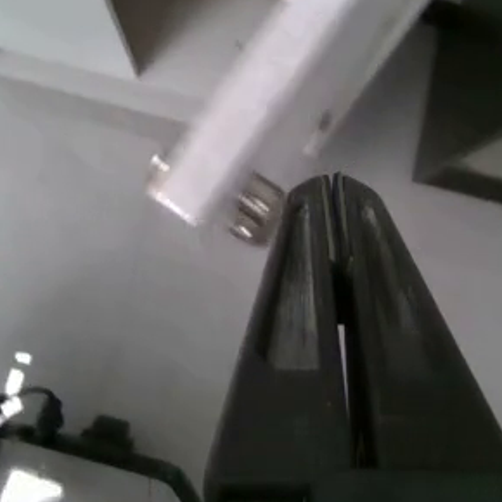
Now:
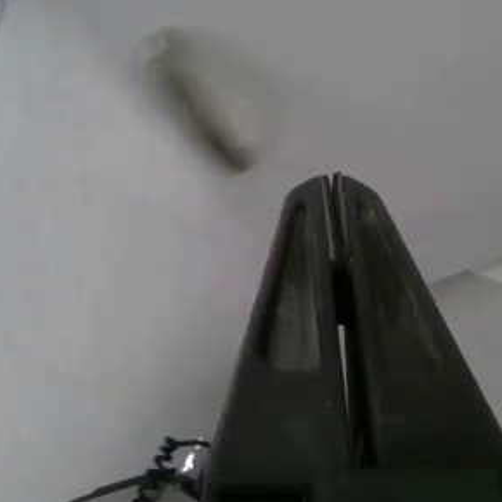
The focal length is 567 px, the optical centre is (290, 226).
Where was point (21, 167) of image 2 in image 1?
out of view
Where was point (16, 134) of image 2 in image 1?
out of view
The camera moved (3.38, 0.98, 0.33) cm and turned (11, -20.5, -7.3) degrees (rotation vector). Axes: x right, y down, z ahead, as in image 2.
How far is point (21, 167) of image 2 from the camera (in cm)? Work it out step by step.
In image 1: out of view, so can't triangulate
Depth ≈ 106.7 cm
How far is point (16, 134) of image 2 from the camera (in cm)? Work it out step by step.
In image 1: out of view, so can't triangulate
Depth ≈ 109.7 cm
